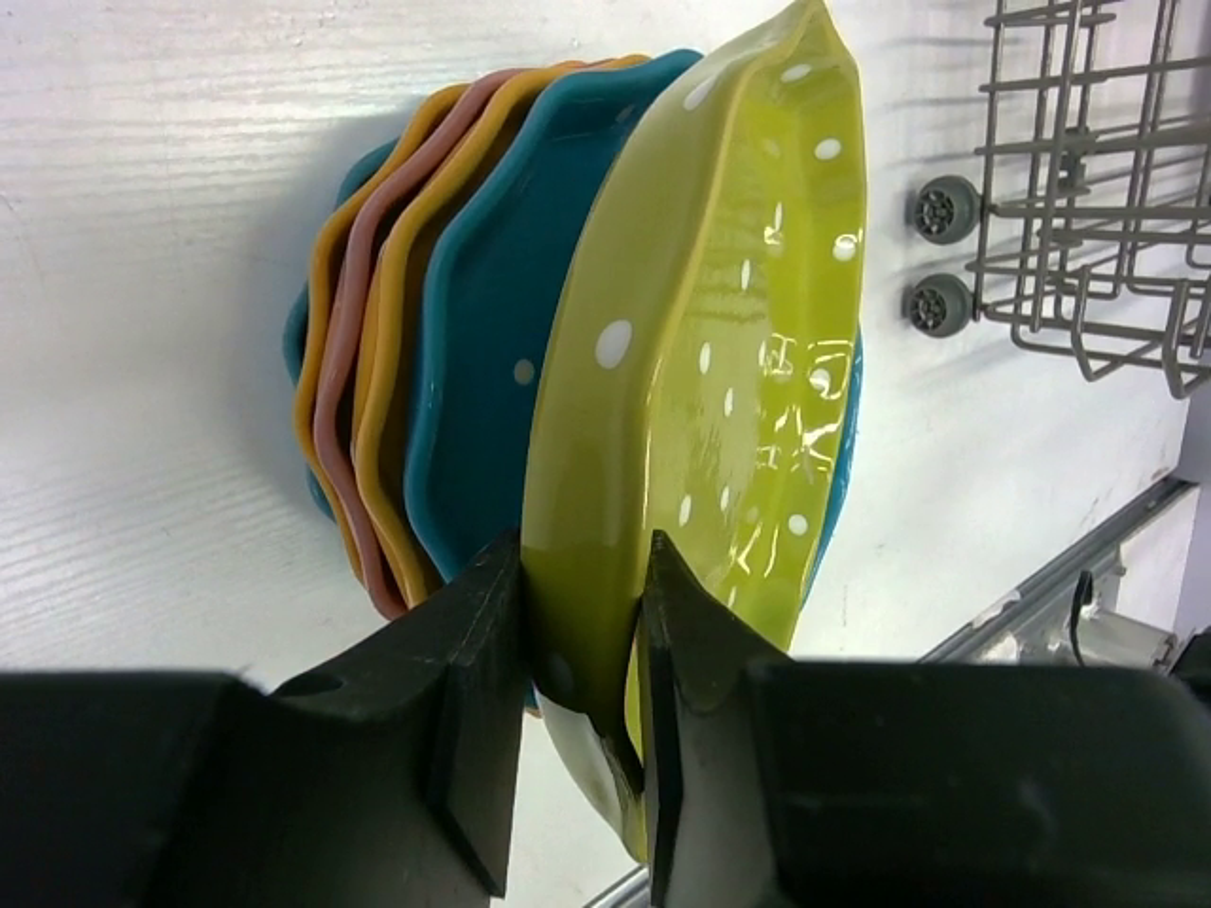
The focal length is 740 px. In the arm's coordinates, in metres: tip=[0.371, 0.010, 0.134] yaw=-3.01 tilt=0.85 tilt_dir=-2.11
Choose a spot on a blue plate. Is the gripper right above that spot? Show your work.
Blue plate: pixel (502, 256)
Where the gripper would land: (514, 508)
Gap right in the picture: about 0.002 m
Gap up in the picture: about 0.056 m
Picture right, in the arm's axes = (cos(yaw), sin(yaw)) = (cos(-3.01), sin(-3.01)) = (-0.991, -0.131)
Picture up, in the arm's axes = (-sin(yaw), cos(yaw)) = (0.131, -0.991)
Move = gap right * picture right + gap up * picture up = 0.002 * (-0.991, -0.131) + 0.056 * (0.131, -0.991) = (0.005, -0.056) m
Goal = tip + move = (0.371, 0.010) + (0.005, -0.056) = (0.376, -0.046) m
Length of the move = sqrt(0.005^2 + (-0.056)^2) = 0.056 m
Lined up (within 0.02 m)? 0.056 >= 0.02, so no
